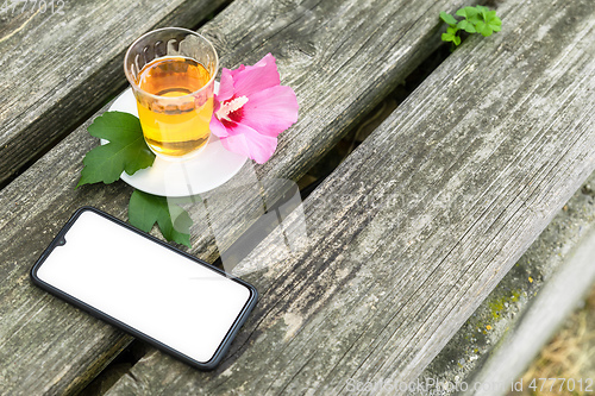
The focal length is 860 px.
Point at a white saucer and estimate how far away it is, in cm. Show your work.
Pixel: (181, 170)
Edge pixels: (102, 139), (226, 181)
Span in the image = sqrt((226 - 102)^2 + (181 - 139)^2) = 131 px
Physical span: about 10.8 cm
Distance from the camera = focal length * physical span / span in the image = 860 * 10.8 / 131 = 70.9 cm
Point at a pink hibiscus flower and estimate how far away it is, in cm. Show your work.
Pixel: (252, 110)
Edge pixels: (245, 155), (264, 56)
Span in the image = sqrt((264 - 245)^2 + (155 - 56)^2) = 101 px
Physical span: about 8.2 cm
Distance from the camera = focal length * physical span / span in the image = 860 * 8.2 / 101 = 69.8 cm
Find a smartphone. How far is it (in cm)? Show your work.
Pixel: (145, 288)
Edge pixels: (50, 245), (238, 328)
Span in the image = sqrt((238 - 50)^2 + (328 - 245)^2) = 206 px
Physical span: about 16.1 cm
Distance from the camera = focal length * physical span / span in the image = 860 * 16.1 / 206 = 67.2 cm
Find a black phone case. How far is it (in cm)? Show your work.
Pixel: (124, 325)
Edge pixels: (45, 251), (236, 332)
Span in the image = sqrt((236 - 45)^2 + (332 - 251)^2) = 207 px
Physical span: about 15.7 cm
Distance from the camera = focal length * physical span / span in the image = 860 * 15.7 / 207 = 65.2 cm
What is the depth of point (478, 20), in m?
0.816
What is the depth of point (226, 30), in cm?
80.8
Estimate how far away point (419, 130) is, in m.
0.767
